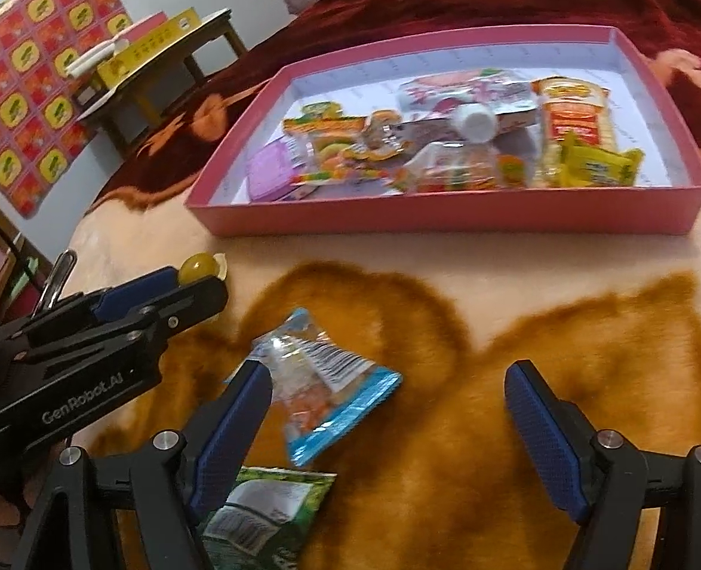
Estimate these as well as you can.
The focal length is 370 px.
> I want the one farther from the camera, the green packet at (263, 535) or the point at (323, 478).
The point at (323, 478).
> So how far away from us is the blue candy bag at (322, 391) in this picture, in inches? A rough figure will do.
About 5 inches.
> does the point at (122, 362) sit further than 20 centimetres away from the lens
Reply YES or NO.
NO.
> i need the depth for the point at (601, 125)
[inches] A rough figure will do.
About 5 inches.
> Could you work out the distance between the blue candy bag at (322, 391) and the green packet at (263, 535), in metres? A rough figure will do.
About 0.06 metres.
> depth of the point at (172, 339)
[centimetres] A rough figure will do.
About 20 centimetres.
